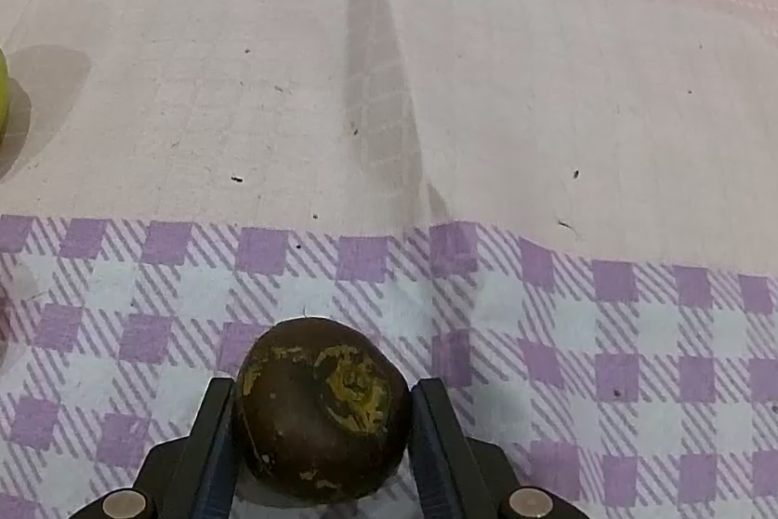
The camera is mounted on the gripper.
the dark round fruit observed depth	10.1 centimetres.
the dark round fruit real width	3.4 centimetres.
